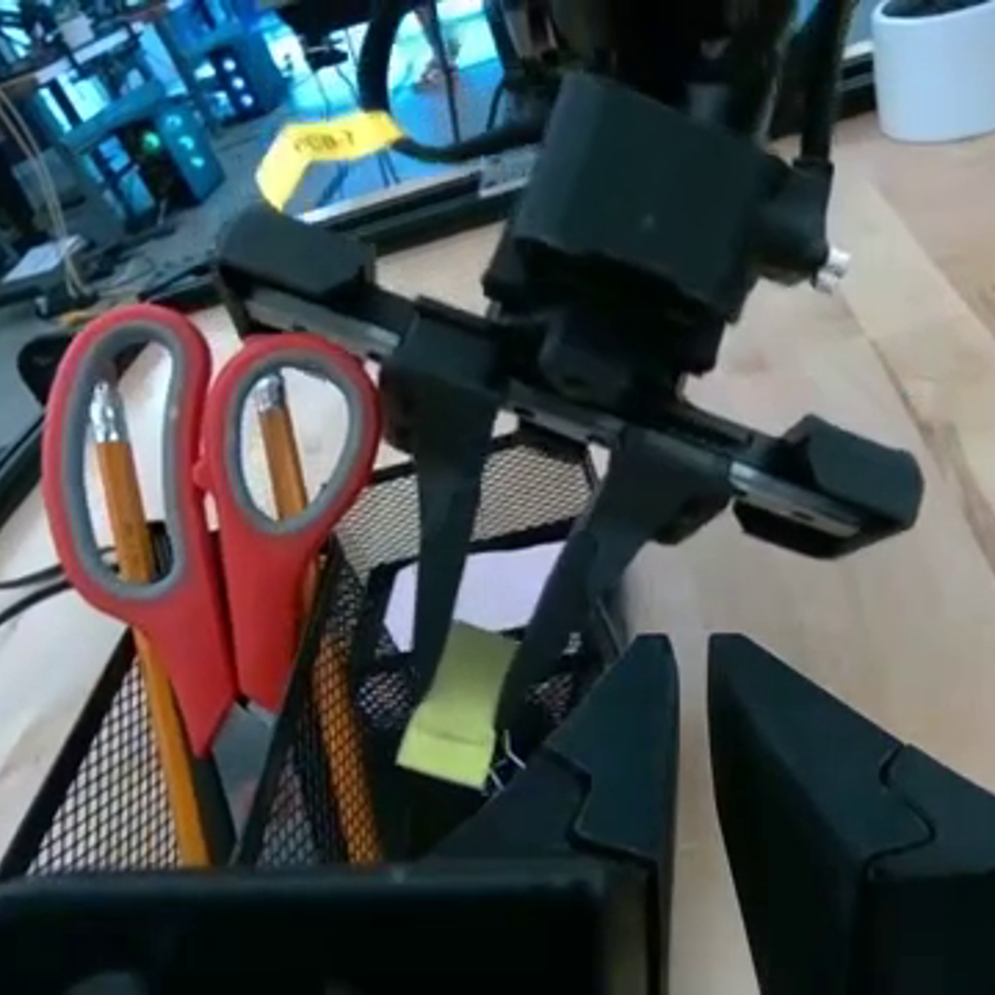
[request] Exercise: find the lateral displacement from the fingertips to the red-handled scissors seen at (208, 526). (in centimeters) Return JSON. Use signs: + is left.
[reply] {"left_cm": 9.7}
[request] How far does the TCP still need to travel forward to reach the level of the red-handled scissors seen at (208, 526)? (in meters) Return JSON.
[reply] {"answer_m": 0.089}
